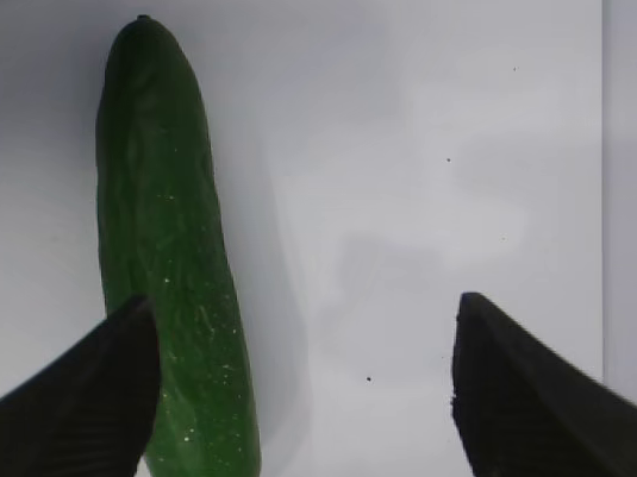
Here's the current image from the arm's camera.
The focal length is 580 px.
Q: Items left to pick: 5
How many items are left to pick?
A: 5 items
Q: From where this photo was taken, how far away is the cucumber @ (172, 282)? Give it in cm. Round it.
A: 17
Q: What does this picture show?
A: A dark green cucumber lies on a pale surface, with two dark gripper fingers reaching in from the lower part of the view.
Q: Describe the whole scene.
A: A long green cucumber lies on the left side of a plain, pale surface with a few small dark specks on it. Two dark, blurry gripper fingers come in from the bottom left and bottom right. The left finger overlaps part of the cucumber in the view.
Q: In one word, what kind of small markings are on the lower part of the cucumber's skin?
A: Speckles
